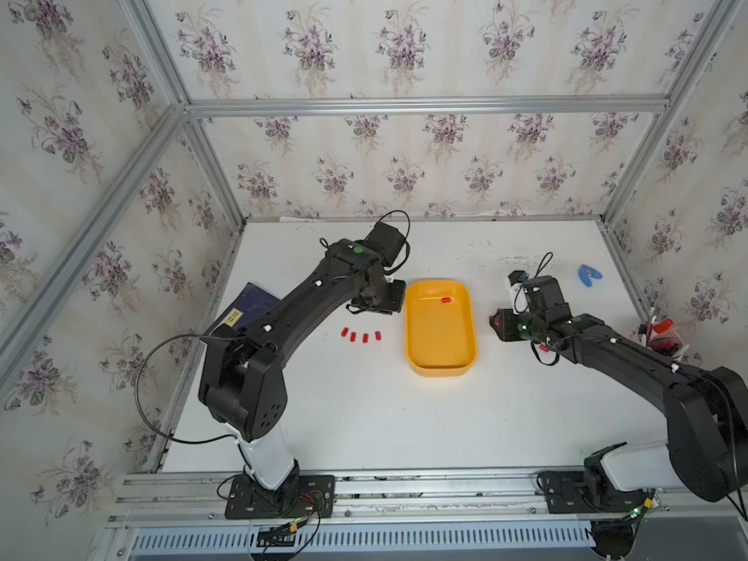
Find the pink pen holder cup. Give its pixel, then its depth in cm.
(664, 337), 86.1 cm
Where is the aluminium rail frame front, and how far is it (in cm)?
(493, 520), 72.7 cm
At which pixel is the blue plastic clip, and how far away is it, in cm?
(584, 271), 108.4 cm
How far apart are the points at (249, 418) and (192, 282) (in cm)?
69.2
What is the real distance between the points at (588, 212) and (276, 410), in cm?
113.2
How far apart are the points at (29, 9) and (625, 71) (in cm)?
114.5
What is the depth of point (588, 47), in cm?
89.3
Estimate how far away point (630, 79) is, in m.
0.951
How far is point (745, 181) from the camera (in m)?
0.806
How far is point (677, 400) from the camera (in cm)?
44.0
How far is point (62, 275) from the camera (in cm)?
60.8
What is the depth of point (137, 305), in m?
0.820
